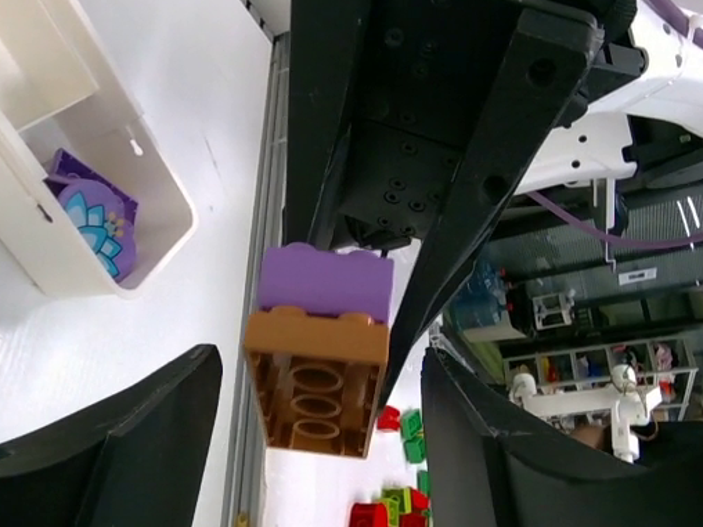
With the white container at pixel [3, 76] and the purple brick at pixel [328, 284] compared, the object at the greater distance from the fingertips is the white container.
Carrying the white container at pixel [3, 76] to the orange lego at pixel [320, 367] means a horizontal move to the right in the frame.
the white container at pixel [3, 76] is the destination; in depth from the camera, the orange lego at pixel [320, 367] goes farther
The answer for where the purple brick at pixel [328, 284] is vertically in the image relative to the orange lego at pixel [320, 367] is up.
